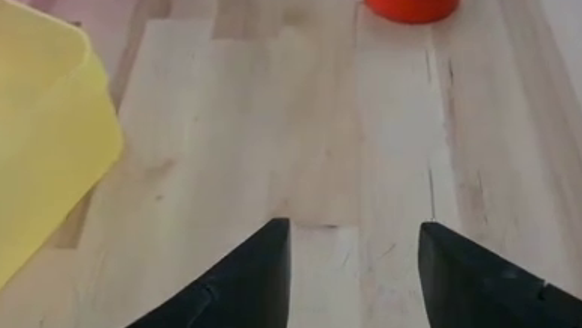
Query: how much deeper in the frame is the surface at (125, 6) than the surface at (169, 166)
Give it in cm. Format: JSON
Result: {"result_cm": 7.0}
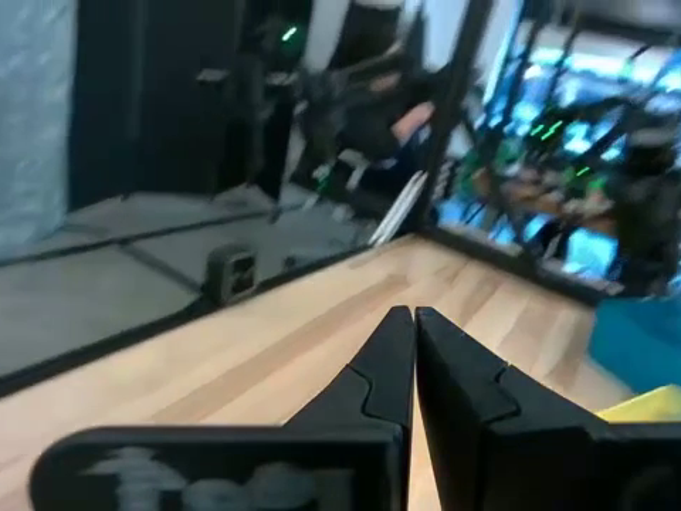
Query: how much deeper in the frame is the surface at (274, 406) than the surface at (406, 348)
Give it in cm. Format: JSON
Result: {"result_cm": 26.3}
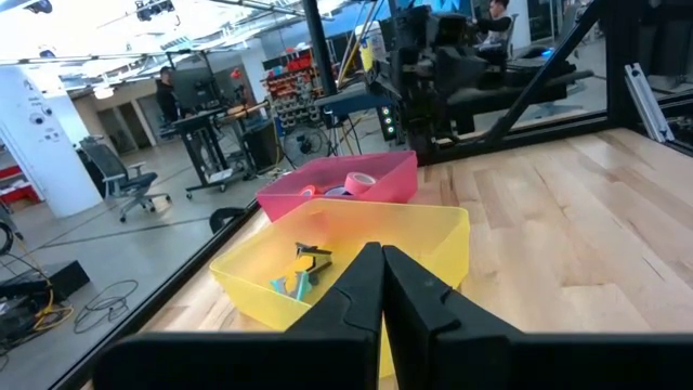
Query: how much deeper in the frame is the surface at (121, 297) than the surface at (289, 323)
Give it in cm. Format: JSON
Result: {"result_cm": 216.8}
